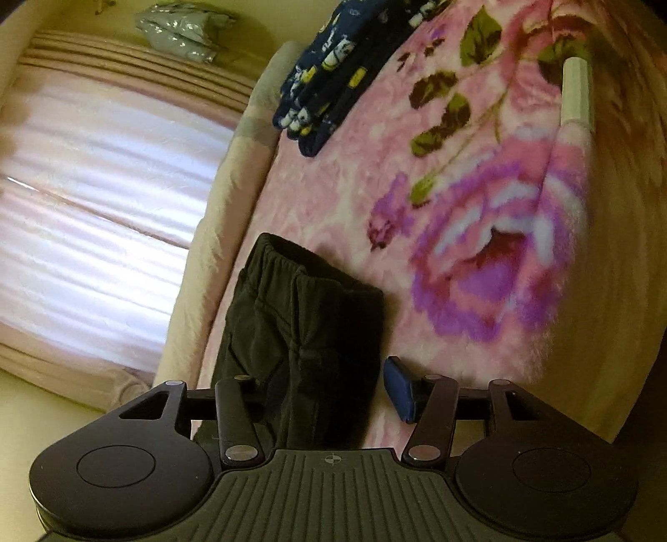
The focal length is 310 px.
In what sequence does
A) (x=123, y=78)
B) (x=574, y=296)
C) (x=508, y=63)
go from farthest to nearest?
(x=123, y=78) > (x=508, y=63) > (x=574, y=296)

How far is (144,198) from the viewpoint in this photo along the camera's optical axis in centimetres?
163.0

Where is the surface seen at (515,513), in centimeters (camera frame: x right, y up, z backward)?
(3.1, -3.8, -3.4)

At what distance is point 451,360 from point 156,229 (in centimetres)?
201.0

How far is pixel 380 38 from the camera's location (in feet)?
0.87

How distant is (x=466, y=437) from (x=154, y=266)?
2076 millimetres

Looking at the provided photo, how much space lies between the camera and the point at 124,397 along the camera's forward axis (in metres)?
1.70

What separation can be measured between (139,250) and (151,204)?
1.020ft

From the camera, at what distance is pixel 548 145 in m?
0.10

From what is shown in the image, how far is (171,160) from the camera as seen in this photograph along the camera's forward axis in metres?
1.65

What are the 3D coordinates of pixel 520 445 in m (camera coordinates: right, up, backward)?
(0.042, -0.035, -0.052)

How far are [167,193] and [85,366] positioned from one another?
1397 millimetres

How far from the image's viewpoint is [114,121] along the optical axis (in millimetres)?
1397

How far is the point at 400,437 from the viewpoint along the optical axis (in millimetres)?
135

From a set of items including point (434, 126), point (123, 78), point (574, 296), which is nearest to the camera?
point (574, 296)

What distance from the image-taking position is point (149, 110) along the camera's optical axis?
1485 mm

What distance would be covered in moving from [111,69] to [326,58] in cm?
206.6

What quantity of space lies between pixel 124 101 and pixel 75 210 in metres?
0.78

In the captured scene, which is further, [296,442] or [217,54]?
[217,54]

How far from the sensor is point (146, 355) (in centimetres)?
185.0

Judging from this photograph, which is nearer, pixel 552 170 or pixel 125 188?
pixel 552 170

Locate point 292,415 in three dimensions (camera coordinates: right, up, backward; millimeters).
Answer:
(-21, -68, -151)
